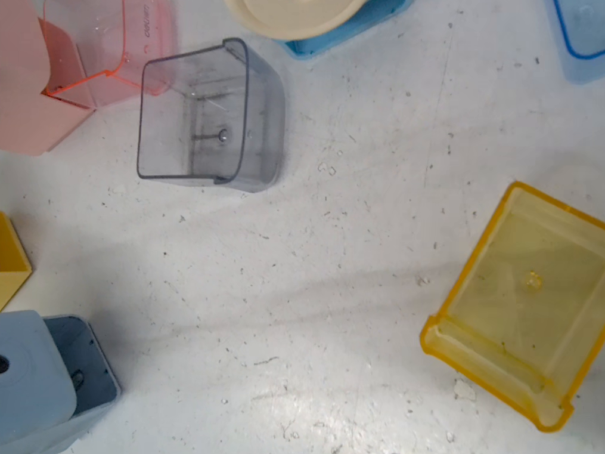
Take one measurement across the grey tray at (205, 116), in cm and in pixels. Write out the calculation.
Real size ≈ 6.9 cm
Edges: (140, 109), (284, 117)
Size in the image = sqrt((284 - 140)^2 + (117 - 109)^2) = 144 px
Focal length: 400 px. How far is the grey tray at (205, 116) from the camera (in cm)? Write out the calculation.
Distance = focal length * real size / size in the image = 400 * 6.9 / 144 = 19.2 cm
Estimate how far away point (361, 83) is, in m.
0.177
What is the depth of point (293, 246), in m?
0.186
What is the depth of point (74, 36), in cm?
20.9
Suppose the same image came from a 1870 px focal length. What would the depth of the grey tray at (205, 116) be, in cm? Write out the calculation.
Distance = focal length * real size / size in the image = 1870 * 6.9 / 144 = 89.6 cm
